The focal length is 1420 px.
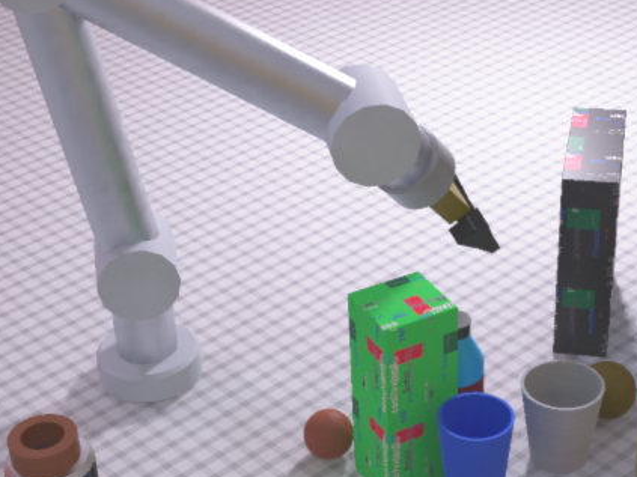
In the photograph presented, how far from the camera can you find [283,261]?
166.0cm

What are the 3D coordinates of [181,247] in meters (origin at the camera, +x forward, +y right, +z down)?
(1.696, -0.162, 0.011)

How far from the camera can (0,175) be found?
187.3 centimetres

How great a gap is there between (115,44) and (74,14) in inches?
39.43

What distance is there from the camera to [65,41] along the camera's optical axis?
1.25 meters

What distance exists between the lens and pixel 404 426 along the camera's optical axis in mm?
1246

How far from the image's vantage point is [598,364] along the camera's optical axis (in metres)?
1.37

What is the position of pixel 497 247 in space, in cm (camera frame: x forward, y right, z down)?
(144.1, 18.2, 0.9)

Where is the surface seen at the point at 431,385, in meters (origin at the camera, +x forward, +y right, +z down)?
(1.239, 0.099, 0.129)

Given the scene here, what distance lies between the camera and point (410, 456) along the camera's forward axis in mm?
1267

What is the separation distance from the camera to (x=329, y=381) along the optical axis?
1456mm

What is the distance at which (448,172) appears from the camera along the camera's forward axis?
132.2 cm

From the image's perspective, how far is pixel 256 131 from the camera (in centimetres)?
194.9
